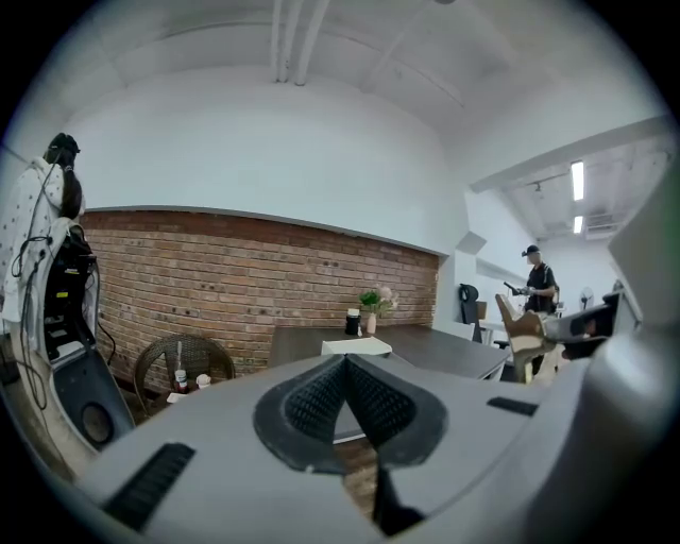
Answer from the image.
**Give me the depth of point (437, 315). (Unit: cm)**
Depth: 142.0 centimeters.

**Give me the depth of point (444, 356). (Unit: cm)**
Depth: 67.7 centimeters.

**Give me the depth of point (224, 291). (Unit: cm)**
Depth: 86.8 centimeters.

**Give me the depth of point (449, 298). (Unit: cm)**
Depth: 132.2 centimeters.

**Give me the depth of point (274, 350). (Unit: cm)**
Depth: 63.7 centimeters.

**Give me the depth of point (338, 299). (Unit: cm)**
Depth: 112.1 centimeters.

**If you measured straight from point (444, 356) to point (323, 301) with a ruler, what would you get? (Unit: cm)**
It comes to 79.7 centimeters.

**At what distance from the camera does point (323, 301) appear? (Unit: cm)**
The camera is 108.2 centimeters from point (323, 301).

